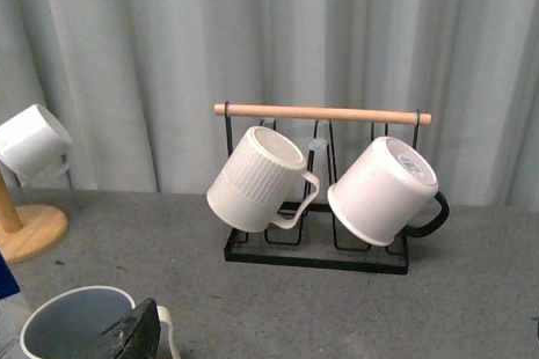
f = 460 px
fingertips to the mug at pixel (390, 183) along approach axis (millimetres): 338
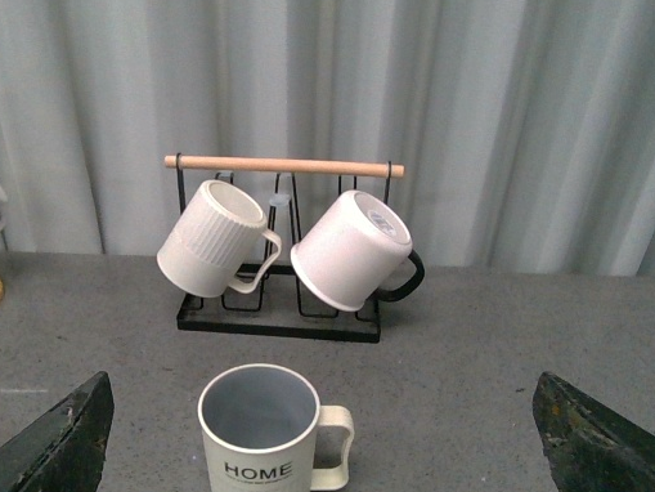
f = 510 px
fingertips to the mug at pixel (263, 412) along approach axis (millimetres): 220
